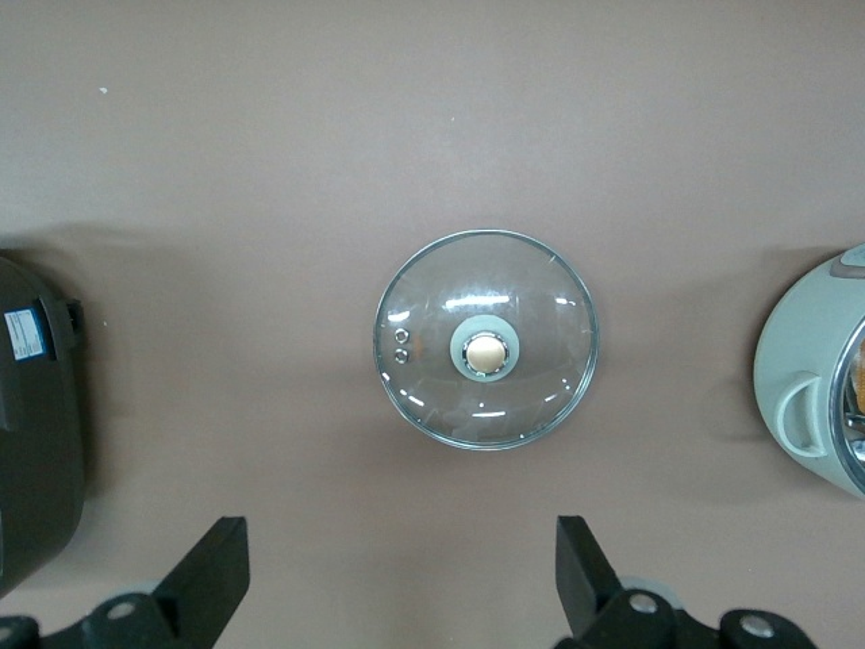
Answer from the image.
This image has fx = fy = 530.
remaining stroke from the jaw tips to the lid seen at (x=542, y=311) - 0.397 m
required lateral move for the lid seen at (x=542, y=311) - right
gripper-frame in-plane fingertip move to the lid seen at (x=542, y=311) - 0.122 m right, 0.047 m up
